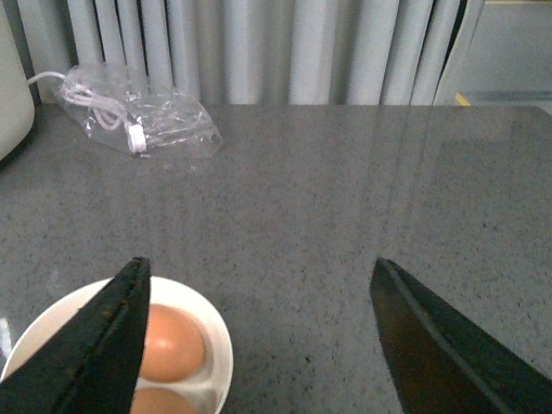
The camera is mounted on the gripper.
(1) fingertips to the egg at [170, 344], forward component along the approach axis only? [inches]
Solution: 3.3 in more.
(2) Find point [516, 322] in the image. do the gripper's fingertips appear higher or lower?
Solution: The gripper's fingertips are higher in the image.
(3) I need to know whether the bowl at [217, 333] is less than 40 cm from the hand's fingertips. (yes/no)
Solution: yes
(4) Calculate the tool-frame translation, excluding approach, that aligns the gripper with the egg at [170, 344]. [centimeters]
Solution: Shift 3.5 cm left and 13.1 cm down.
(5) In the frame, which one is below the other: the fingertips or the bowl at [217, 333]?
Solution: The bowl at [217, 333] appears below the fingertips in the frame.
